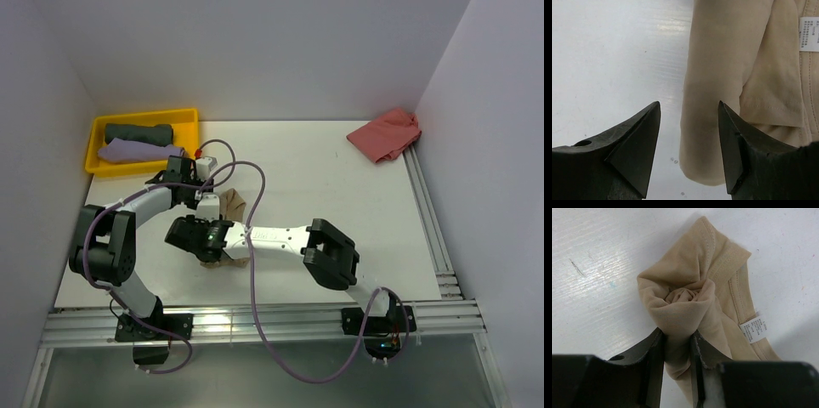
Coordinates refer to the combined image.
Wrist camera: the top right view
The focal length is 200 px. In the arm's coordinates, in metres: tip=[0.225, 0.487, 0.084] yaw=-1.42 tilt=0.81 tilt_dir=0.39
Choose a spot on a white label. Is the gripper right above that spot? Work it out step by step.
White label: at (817, 35)
Spot straight below the gripper: (693, 104)
Gap right in the picture ≈ 0.104 m
Gap up in the picture ≈ 0.059 m
Picture right, in the arm's axes = (cos(yaw), sin(yaw)) = (cos(-1.42), sin(-1.42)) = (0.150, -0.989)
Picture up, in the arm's axes = (-sin(yaw), cos(yaw)) = (0.989, 0.150)
Move = gap right × picture right + gap up × picture up = 0.104 × (0.150, -0.989) + 0.059 × (0.989, 0.150) = (0.074, -0.094) m
Goal = tip + move = (0.225, 0.487) + (0.074, -0.094) = (0.299, 0.393) m
Distance to move = √(0.074² + (-0.094)²) = 0.120 m
Lined up (within 0.02 m)? 0.120 ≥ 0.02, so no
